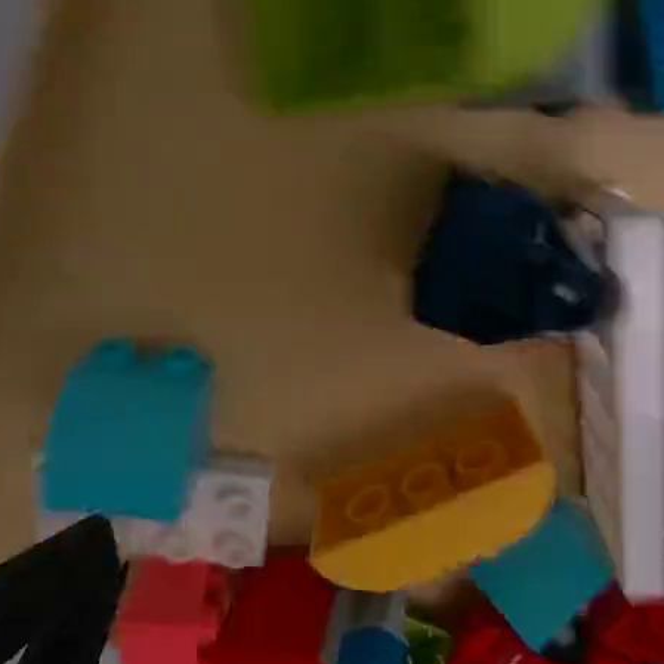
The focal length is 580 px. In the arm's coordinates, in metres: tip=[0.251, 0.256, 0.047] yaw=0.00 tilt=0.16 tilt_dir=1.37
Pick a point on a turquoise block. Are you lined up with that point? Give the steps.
Turquoise block: pixel (541, 580)
Spot straight below the gripper: (392, 384)
Error right in the picture ≈ 0.041 m
Error up in the picture ≈ -0.053 m
Picture right, in the arm's axes = (cos(yaw), sin(yaw)) = (cos(0.00), sin(0.00)) = (1.000, 0.000)
Picture up, in the arm's axes = (-sin(yaw), cos(yaw)) = (0.000, 1.000)
Move = error right × picture right + error up × picture up = 0.041 × (1.000, 0.000) + (-0.053) × (0.000, 1.000) = (0.041, -0.053) m
Target = tip + move = (0.251, 0.256) + (0.041, -0.053) = (0.292, 0.203) m
Length of the move = √(0.041² + (-0.053)²) = 0.067 m
Lined up (within 0.02 m)? 0.067 ≥ 0.02, so no
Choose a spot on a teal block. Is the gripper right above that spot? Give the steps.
Teal block: pixel (127, 436)
Spot straight below the gripper: (392, 384)
Error right in the picture ≈ -0.064 m
Error up in the picture ≈ -0.003 m
Picture right, in the arm's axes = (cos(yaw), sin(yaw)) = (cos(0.00), sin(0.00)) = (1.000, 0.000)
Picture up, in the arm's axes = (-sin(yaw), cos(yaw)) = (0.000, 1.000)
Move = error right × picture right + error up × picture up = -0.064 × (1.000, 0.000) + (-0.003) × (0.000, 1.000) = (-0.064, -0.003) m
Target = tip + move = (0.251, 0.256) + (-0.064, -0.003) = (0.187, 0.253) m
Length of the move = √((-0.064)² + (-0.003)²) = 0.064 m
Lined up (within 0.02 m)? 0.064 ≥ 0.02, so no
